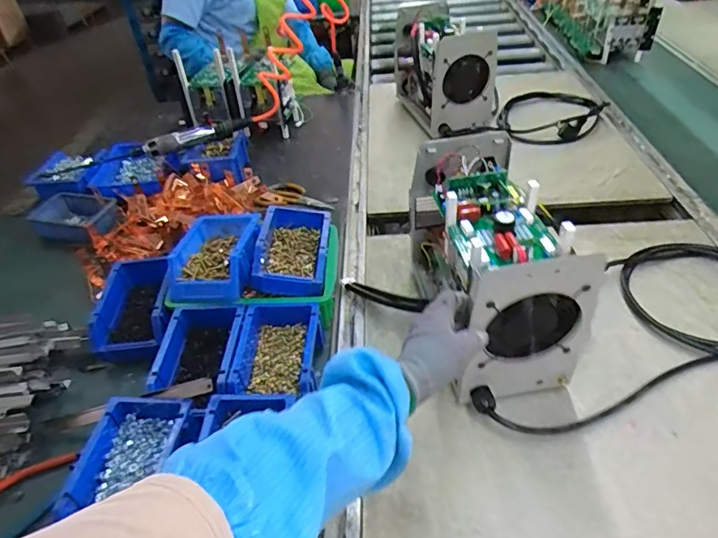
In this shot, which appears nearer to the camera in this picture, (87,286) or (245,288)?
(245,288)

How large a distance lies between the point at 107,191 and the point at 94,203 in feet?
0.19

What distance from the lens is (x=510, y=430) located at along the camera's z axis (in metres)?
0.62

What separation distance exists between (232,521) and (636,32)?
171.2 cm

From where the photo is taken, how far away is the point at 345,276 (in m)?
0.86

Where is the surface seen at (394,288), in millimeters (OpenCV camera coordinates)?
(60, 34, 850)

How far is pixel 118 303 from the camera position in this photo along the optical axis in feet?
2.60

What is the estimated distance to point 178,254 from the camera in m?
0.73

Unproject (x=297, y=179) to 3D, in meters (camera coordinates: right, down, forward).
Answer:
(-0.141, -0.206, 1.153)

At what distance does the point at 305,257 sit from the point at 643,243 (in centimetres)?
58.6

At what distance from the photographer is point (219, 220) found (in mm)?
793

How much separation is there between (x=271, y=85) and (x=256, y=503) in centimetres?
99.6

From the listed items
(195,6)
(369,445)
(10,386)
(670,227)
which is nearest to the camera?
(369,445)

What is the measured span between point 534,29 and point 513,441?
171.3 cm

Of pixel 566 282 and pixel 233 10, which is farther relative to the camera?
pixel 233 10

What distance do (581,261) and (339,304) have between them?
0.41 metres

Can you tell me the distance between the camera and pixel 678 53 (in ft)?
4.90

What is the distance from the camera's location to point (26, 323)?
0.72 m

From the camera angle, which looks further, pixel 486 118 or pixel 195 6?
pixel 195 6

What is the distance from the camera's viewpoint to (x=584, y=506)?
0.55 metres

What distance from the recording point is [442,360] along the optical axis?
0.46 m

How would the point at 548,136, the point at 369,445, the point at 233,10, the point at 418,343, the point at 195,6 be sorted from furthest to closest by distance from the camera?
the point at 233,10 > the point at 195,6 > the point at 548,136 > the point at 418,343 > the point at 369,445

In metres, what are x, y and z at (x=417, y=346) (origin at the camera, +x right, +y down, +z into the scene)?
(0.057, 0.075, 0.483)
